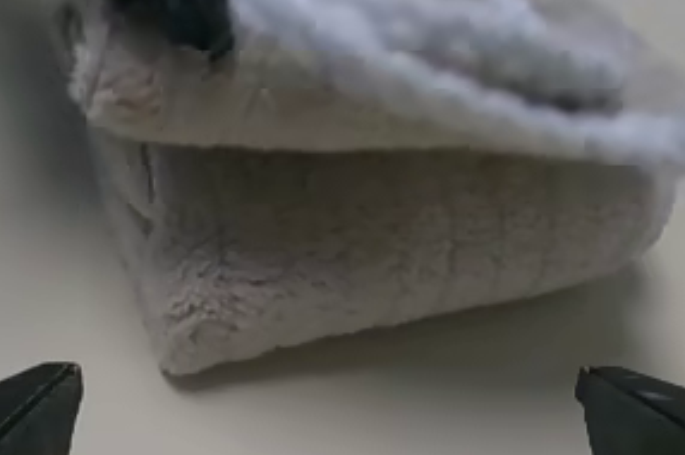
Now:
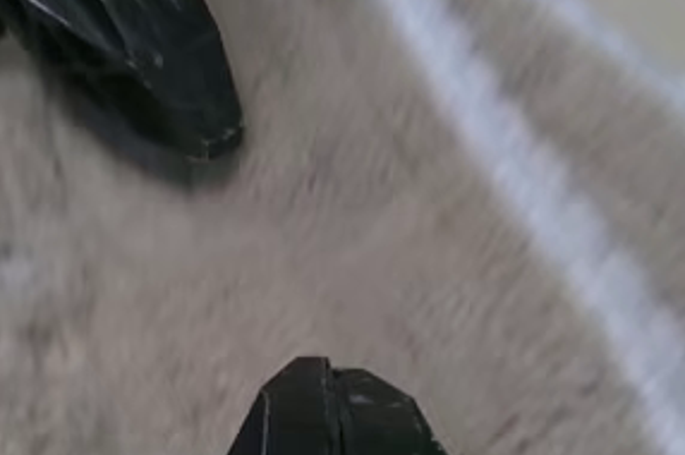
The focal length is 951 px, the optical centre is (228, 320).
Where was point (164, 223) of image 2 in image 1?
hidden
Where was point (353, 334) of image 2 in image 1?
hidden
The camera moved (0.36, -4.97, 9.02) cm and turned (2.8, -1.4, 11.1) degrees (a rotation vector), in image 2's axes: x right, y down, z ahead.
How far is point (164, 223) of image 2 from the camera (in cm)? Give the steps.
Match in image 1: hidden, so can't triangulate
Depth by eye ≈ 18.0 cm
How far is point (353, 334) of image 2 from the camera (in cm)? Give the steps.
Match in image 1: hidden, so can't triangulate
Depth by eye ≈ 16.0 cm
